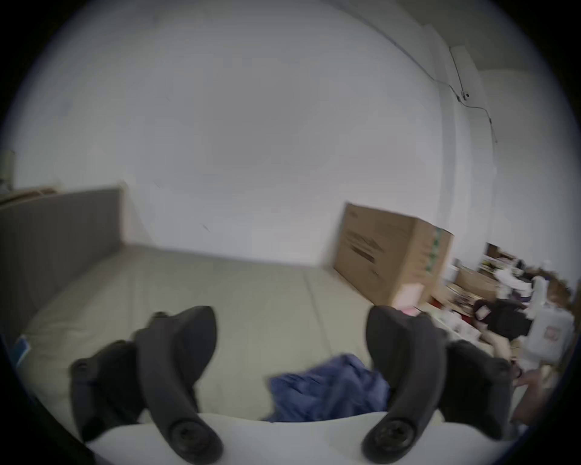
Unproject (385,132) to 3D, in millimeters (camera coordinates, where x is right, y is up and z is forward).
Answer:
(811, 866, 1168)

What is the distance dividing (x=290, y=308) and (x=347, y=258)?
0.624 metres

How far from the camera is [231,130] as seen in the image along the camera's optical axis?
87.2 cm

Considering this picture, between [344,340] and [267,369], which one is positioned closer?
[267,369]

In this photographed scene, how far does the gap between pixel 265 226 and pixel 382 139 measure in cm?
119.6

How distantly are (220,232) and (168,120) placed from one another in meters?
0.801

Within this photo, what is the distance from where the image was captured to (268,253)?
1.130 metres

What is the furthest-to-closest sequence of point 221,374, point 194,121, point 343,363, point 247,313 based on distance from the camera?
point 194,121 > point 247,313 > point 343,363 > point 221,374

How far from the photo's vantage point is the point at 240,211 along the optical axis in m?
1.016

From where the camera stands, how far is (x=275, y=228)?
1.106 m

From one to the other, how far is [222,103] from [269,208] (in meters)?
0.747

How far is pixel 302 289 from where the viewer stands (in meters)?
0.866

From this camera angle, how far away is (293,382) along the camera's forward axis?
1.048 ft

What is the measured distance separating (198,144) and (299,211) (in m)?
0.773

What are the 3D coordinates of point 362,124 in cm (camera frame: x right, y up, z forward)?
(55.9, 85.3, 109.7)

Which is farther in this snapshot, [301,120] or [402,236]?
[301,120]

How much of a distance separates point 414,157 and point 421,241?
3.808 feet

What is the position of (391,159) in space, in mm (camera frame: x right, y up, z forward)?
(872, 635, 1238)

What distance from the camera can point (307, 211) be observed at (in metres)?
1.145

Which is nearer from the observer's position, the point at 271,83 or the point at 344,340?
the point at 344,340

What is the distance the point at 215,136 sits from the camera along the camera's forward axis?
0.853 m

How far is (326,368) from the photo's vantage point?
383mm

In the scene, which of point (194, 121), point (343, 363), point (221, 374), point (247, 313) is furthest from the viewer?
point (194, 121)
